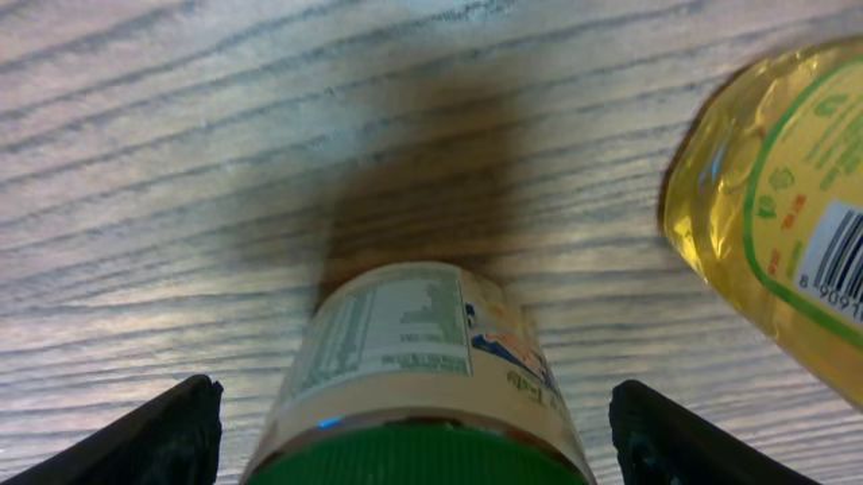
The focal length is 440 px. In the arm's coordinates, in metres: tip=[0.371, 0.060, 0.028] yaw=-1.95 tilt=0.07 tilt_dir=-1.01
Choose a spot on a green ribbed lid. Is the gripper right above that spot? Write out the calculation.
Green ribbed lid: pixel (406, 453)
Going straight down, the gripper lands at: (423, 317)
Error right in the image ≈ -0.004 m
Error up in the image ≈ 0.016 m (measured in the arm's xy plane; from this camera angle, the point appears below the landing spot)
Image right, in the arm's axes = (cos(yaw), sin(yaw)) = (cos(-1.95), sin(-1.95)) = (-0.370, -0.929)
Image up, in the arm's axes = (-sin(yaw), cos(yaw)) = (0.929, -0.370)
Move = error right × image right + error up × image up = -0.004 × (-0.370, -0.929) + 0.016 × (0.929, -0.370) = (0.016, -0.002) m
Goal = tip + move = (0.371, 0.060) + (0.016, -0.002) = (0.387, 0.058) m
Length of the move = √(0.016² + (-0.002)²) = 0.016 m
Lined up (within 0.02 m)? 0.016 < 0.02, so yes
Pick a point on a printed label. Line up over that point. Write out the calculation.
Printed label: pixel (804, 196)
Going straight down, the gripper lands at: (423, 317)
Error right in the image ≈ 0.066 m
Error up in the image ≈ 0.047 m
Image right, in the arm's axes = (cos(yaw), sin(yaw)) = (cos(-1.95), sin(-1.95)) = (-0.370, -0.929)
Image up, in the arm's axes = (-sin(yaw), cos(yaw)) = (0.929, -0.370)
Move = error right × image right + error up × image up = 0.066 × (-0.370, -0.929) + 0.047 × (0.929, -0.370) = (0.019, -0.079) m
Goal = tip + move = (0.371, 0.060) + (0.019, -0.079) = (0.390, -0.019) m
Length of the move = √(0.019² + (-0.079)²) = 0.081 m
Lined up before moving (within 0.02 m)? 0.081 ≥ 0.02, so no
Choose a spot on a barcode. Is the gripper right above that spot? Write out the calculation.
Barcode: pixel (831, 268)
Going straight down, the gripper lands at: (423, 317)
Error right in the image ≈ 0.065 m
Error up in the image ≈ 0.038 m
Image right, in the arm's axes = (cos(yaw), sin(yaw)) = (cos(-1.95), sin(-1.95)) = (-0.370, -0.929)
Image up, in the arm's axes = (-sin(yaw), cos(yaw)) = (0.929, -0.370)
Move = error right × image right + error up × image up = 0.065 × (-0.370, -0.929) + 0.038 × (0.929, -0.370) = (0.011, -0.074) m
Goal = tip + move = (0.371, 0.060) + (0.011, -0.074) = (0.382, -0.014) m
Length of the move = √(0.011² + (-0.074)²) = 0.075 m
Lined up (within 0.02 m)? 0.075 ≥ 0.02, so no
